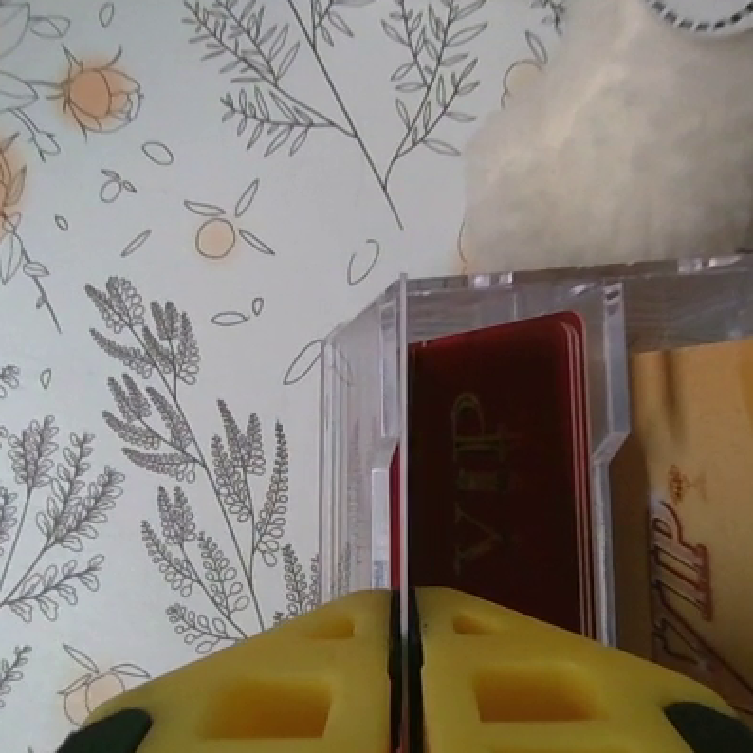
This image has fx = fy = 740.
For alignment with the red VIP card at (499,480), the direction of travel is right.
